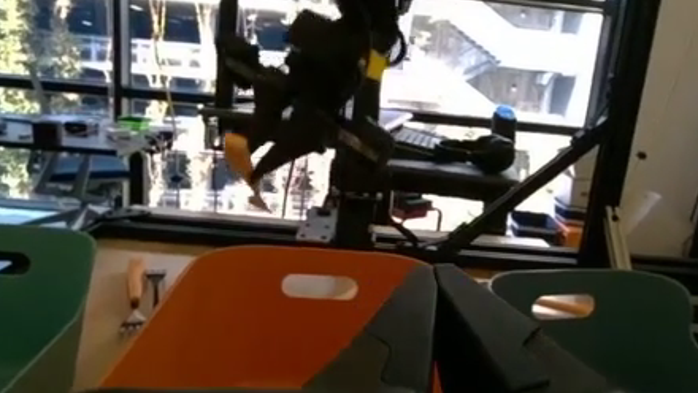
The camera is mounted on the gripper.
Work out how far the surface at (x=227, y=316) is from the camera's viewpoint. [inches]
15.8 in

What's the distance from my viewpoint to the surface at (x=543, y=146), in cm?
310.0 cm

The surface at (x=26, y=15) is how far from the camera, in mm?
2870 mm

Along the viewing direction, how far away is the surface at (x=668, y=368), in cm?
40.7 cm

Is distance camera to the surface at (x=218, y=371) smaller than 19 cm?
No

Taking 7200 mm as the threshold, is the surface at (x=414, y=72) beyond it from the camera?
No

